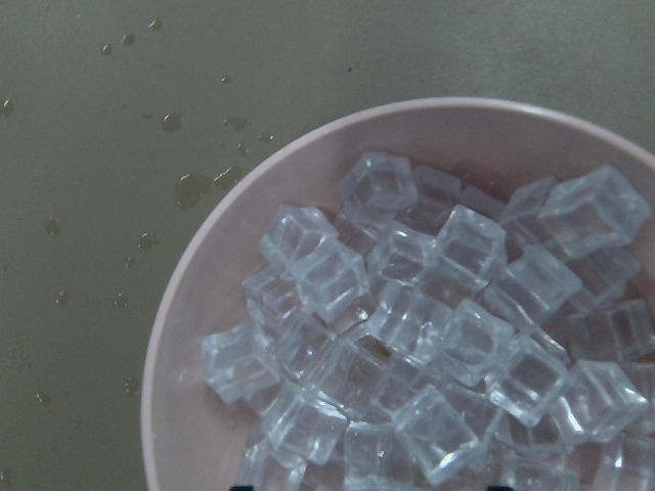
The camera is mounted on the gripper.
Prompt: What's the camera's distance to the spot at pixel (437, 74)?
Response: 260 millimeters

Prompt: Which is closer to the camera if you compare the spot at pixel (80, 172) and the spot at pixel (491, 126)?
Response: the spot at pixel (491, 126)

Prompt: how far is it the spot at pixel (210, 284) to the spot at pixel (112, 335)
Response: 127 millimeters

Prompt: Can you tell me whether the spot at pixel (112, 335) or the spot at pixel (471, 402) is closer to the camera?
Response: the spot at pixel (471, 402)

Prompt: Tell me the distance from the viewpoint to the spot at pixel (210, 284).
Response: 182 millimeters

